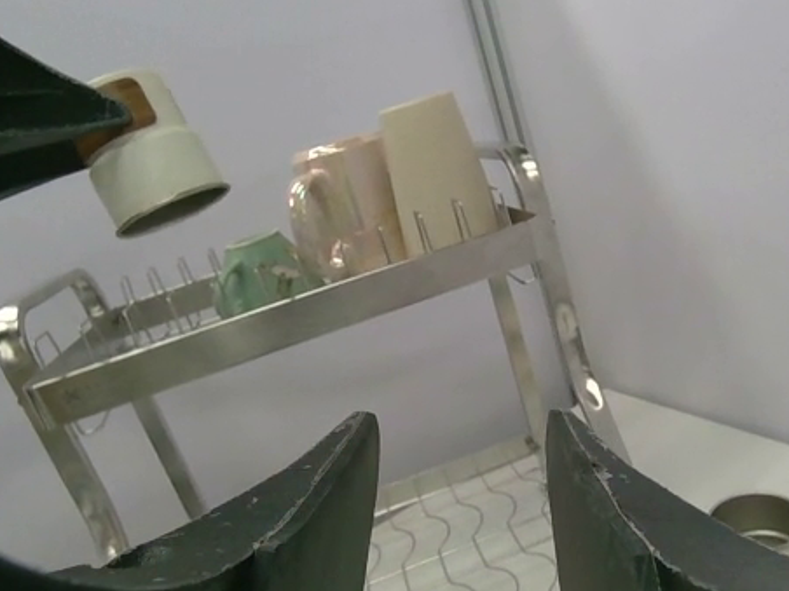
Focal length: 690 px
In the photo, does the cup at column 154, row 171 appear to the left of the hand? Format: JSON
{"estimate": true}
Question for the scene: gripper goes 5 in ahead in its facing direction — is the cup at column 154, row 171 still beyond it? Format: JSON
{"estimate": true}
